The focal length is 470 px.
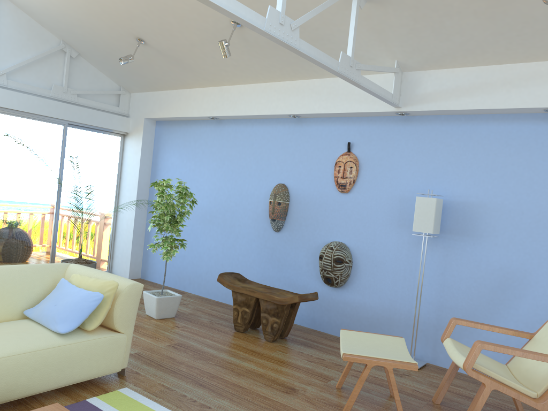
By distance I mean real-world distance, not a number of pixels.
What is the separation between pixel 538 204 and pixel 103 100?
207 inches

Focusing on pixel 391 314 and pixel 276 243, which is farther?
pixel 276 243

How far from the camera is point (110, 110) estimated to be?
6383 mm

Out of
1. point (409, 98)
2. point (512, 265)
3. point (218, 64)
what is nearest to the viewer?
point (512, 265)

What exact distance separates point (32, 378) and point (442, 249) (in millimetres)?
3260

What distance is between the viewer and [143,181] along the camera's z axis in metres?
6.50

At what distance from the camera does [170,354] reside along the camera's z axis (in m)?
3.74

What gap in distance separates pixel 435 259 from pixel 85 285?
2881 mm

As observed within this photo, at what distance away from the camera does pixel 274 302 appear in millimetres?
4275

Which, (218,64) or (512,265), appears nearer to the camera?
(512,265)

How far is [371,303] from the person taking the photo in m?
4.54

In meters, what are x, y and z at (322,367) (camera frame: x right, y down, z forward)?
(0.39, 1.30, 3.80)

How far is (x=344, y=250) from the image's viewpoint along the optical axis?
15.3 feet

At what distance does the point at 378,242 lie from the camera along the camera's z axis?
4.53 metres

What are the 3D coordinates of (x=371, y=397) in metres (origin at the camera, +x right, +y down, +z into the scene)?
(0.68, 1.34, 3.30)

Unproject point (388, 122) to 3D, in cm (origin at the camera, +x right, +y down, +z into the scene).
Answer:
(109, -79, 453)

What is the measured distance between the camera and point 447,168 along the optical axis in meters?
4.17

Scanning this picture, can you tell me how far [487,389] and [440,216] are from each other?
167 centimetres

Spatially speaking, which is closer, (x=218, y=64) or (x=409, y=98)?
(x=409, y=98)

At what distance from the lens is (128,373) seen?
3295 mm

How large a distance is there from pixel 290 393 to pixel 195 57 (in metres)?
3.61

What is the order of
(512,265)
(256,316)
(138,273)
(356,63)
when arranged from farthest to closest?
(138,273)
(256,316)
(512,265)
(356,63)

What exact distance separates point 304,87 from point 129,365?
3.09 meters
